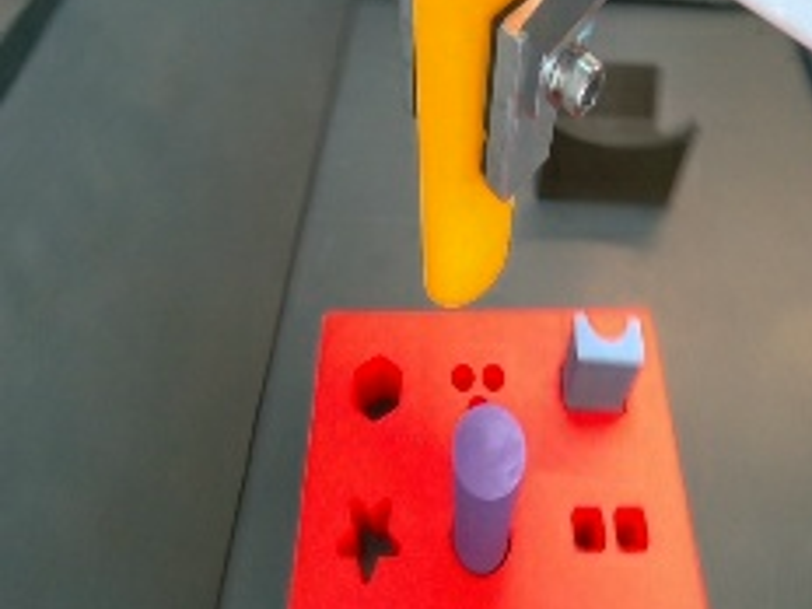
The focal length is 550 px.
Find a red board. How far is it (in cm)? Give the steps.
Pixel: (600, 579)
Edges: (306, 495), (684, 495)
Apparent size = 684 - 306 = 378 px
True size ~ 22.7 cm
Distance = focal length * true size / apparent size = 550 * 22.7 / 378 = 33.0 cm
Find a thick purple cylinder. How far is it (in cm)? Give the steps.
Pixel: (491, 442)
Edges: (456, 488), (519, 488)
Apparent size = 519 - 456 = 63 px
True size ~ 2.7 cm
Distance = focal length * true size / apparent size = 550 * 2.7 / 63 = 23.6 cm
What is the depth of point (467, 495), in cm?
23.5
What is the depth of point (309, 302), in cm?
45.3
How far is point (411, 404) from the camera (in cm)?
35.7
